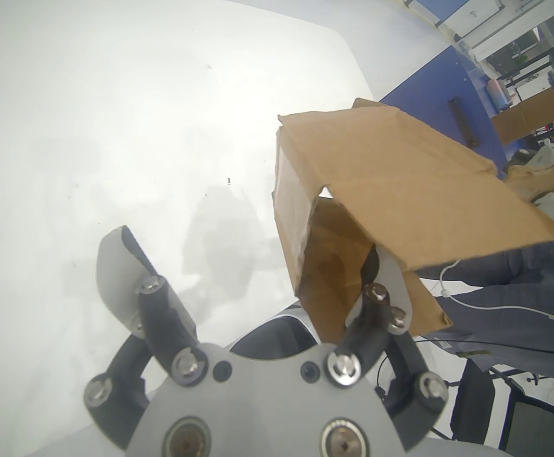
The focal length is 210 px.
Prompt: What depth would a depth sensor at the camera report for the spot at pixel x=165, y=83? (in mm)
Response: 300 mm.

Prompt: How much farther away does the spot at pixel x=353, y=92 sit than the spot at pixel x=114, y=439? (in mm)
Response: 481 mm.

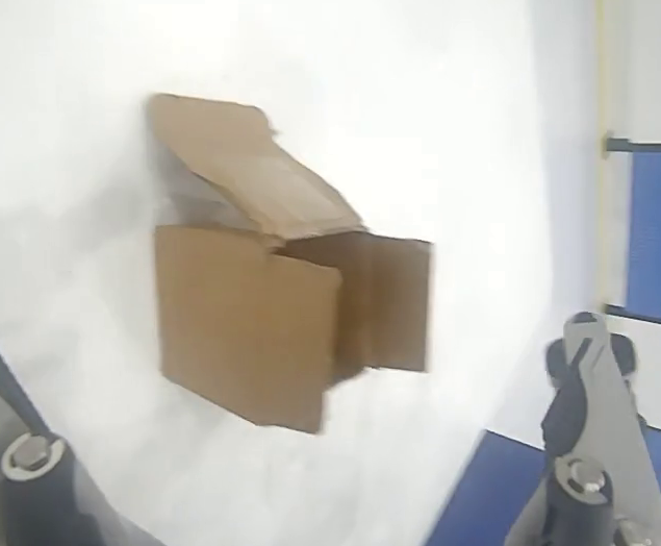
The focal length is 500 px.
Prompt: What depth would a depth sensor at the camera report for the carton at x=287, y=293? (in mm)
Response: 204 mm.

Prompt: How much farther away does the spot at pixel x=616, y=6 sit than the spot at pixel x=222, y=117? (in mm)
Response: 2507 mm.

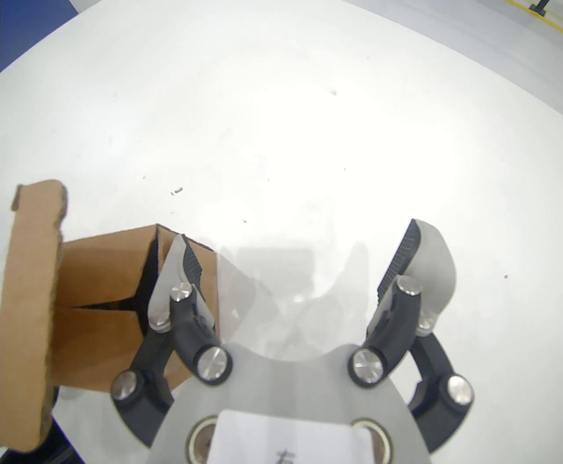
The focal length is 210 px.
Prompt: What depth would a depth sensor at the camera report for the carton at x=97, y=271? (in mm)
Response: 105 mm.

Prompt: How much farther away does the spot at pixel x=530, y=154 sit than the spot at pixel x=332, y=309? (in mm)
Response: 52 mm.

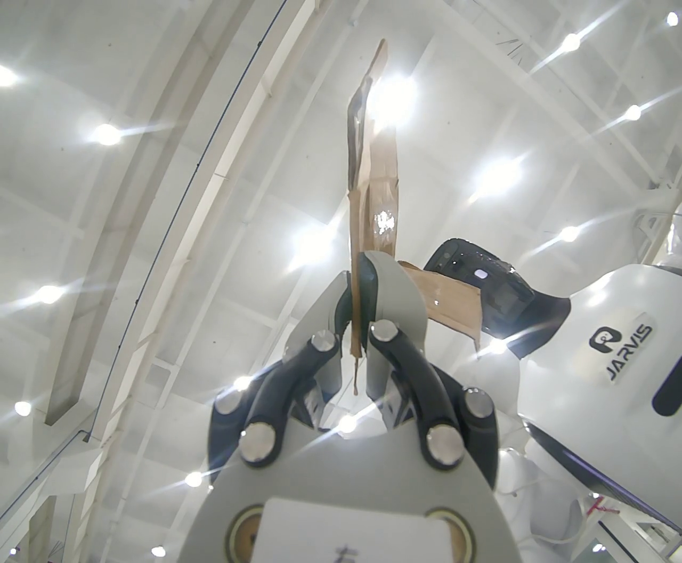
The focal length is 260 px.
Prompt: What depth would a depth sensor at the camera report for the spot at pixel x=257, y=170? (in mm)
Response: 4122 mm.

